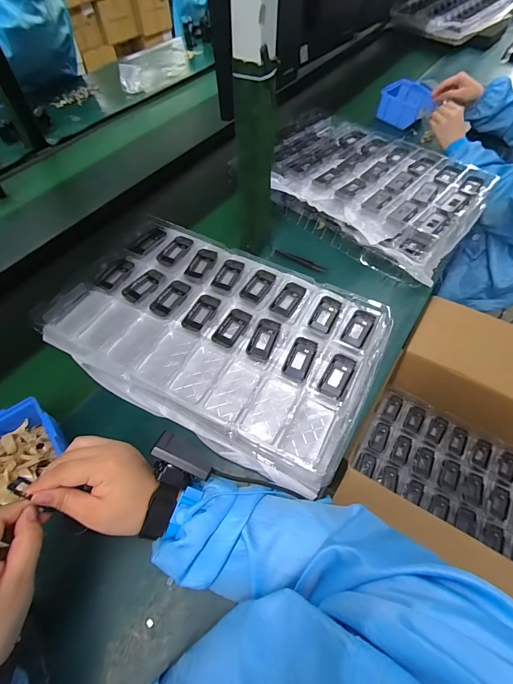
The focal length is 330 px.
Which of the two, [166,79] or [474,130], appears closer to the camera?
[474,130]

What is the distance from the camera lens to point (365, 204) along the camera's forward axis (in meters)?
0.64

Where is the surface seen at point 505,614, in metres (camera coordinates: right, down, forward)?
(0.186, 0.204, 0.238)

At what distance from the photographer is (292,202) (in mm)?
710

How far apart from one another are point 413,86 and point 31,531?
1319 mm

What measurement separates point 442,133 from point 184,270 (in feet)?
2.33

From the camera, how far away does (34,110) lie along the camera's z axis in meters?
0.84

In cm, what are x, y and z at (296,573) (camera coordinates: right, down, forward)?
(4.0, 23.1, 31.8)

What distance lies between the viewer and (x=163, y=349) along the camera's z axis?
492mm

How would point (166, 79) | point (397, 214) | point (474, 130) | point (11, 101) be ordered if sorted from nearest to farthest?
point (397, 214), point (11, 101), point (474, 130), point (166, 79)

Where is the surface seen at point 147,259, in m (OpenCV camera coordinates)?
(-0.195, -0.147, 0.585)

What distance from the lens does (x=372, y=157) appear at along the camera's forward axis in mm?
748

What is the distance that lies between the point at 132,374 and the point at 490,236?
941 millimetres

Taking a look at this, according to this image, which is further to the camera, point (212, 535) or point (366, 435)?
point (366, 435)

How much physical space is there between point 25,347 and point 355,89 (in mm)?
1712

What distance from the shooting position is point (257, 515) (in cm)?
34.3

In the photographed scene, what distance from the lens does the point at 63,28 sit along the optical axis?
94.0 cm

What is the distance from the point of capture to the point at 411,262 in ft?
1.96

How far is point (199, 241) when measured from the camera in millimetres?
606

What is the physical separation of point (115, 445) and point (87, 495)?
0.05 m

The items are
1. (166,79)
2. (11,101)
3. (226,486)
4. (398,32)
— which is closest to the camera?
(226,486)

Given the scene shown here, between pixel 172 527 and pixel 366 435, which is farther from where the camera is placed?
pixel 366 435

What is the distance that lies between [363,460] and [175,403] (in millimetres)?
551
